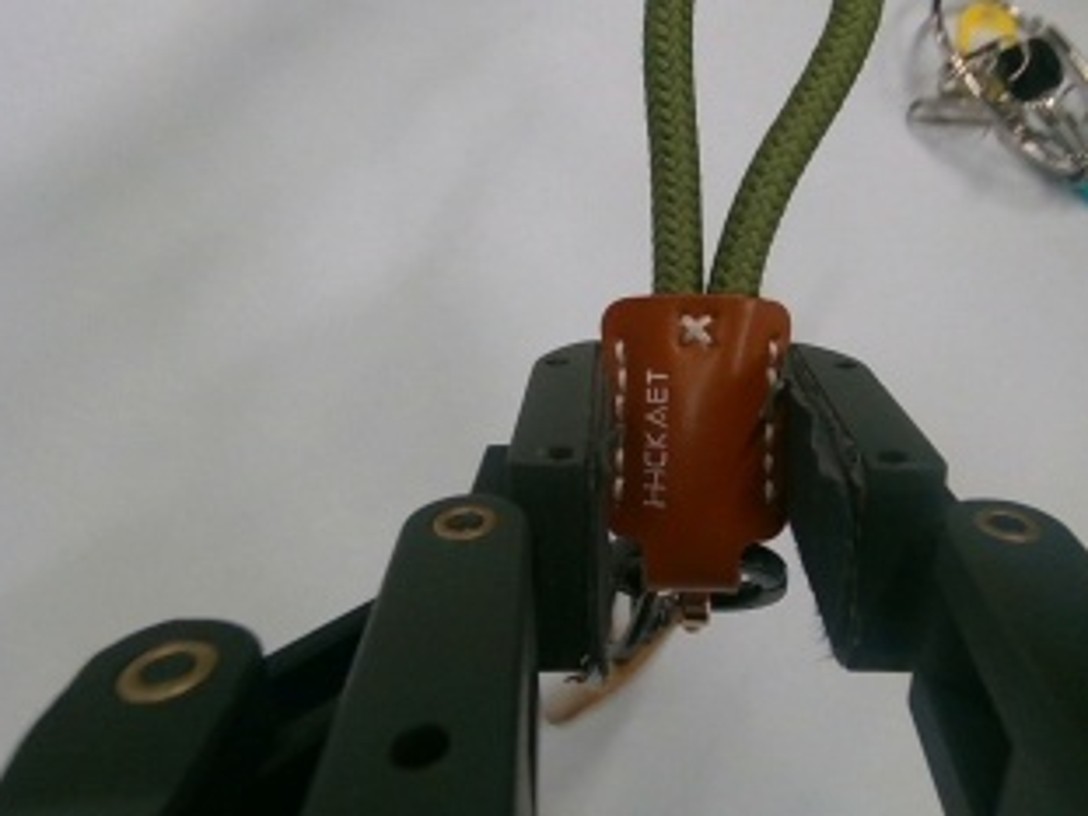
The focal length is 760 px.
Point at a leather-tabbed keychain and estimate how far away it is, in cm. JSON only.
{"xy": [690, 344], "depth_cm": 9.3}
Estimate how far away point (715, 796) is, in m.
0.18
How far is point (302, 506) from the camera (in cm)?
17.5
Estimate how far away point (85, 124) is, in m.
0.18
